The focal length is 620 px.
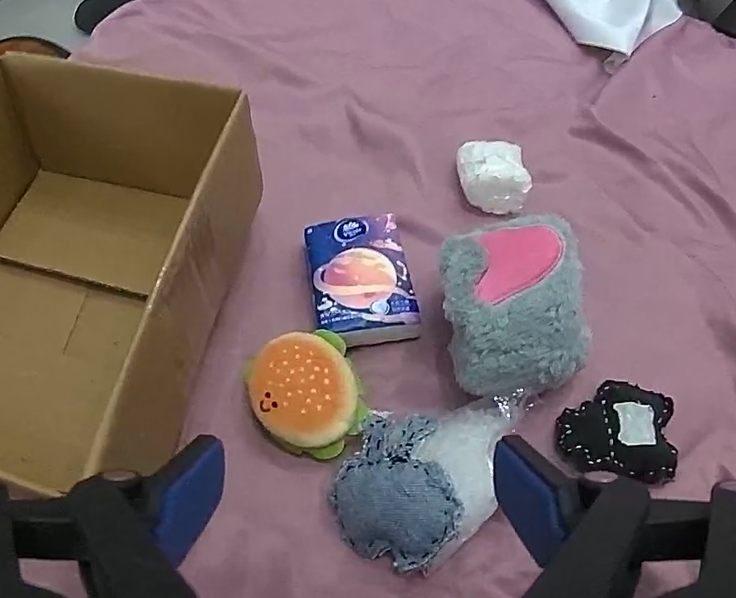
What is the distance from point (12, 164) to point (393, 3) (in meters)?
0.326

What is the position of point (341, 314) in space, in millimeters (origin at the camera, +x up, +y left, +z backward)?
(-7, 13, -302)

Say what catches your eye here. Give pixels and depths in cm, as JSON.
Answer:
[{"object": "empty cardboard box", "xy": [37, 277], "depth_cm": 31.1}, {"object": "white wad", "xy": [494, 175], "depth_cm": 34.7}, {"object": "burger plush", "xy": [303, 394], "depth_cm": 27.5}, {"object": "tissue pack", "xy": [361, 277], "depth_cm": 31.3}]

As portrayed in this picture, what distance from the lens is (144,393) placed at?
8.51 inches

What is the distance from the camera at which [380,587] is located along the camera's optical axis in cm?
25.6

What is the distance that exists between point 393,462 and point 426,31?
34.9 centimetres

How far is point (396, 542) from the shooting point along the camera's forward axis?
9.70 inches

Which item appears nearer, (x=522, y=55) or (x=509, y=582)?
(x=509, y=582)

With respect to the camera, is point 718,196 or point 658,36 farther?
point 658,36

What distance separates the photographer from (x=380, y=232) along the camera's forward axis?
32.9 centimetres

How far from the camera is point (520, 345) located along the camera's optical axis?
25.8cm

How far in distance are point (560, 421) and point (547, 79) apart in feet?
0.921

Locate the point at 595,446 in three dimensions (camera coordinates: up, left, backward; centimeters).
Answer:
(-7.1, -11.0, -27.9)

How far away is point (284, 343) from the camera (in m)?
0.291

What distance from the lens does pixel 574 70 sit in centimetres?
45.9

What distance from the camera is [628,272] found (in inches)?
13.77

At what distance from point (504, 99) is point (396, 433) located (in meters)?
0.276

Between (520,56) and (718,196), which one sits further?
(520,56)
